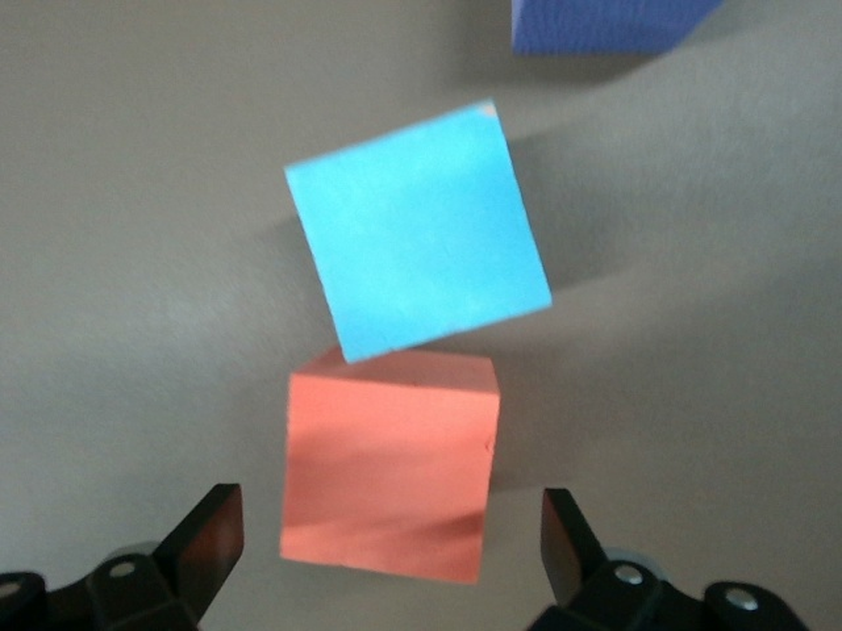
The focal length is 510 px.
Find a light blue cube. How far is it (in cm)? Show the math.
Pixel: (413, 213)
Edges: (317, 268), (521, 202)
Apparent span = √((521 − 317)² + (268 − 202)²) = 214 px
Actual span ≈ 6.0 cm
Depth = focal length × actual span / apparent span = 510 × 6.0 / 214 = 14.3 cm
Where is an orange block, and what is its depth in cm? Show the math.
Pixel: (390, 433)
Edges: (286, 449), (489, 471)
Apparent span = √((489 − 286)² + (471 − 449)²) = 204 px
Actual span ≈ 6.0 cm
Depth = focal length × actual span / apparent span = 510 × 6.0 / 204 = 15.0 cm
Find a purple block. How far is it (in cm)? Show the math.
Pixel: (547, 26)
Edges: (512, 26), (695, 26)
Apparent span = 695 − 512 = 183 px
Actual span ≈ 5.9 cm
Depth = focal length × actual span / apparent span = 510 × 5.9 / 183 = 16.4 cm
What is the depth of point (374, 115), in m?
0.197
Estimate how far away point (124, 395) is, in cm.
21.9
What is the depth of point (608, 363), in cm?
20.2
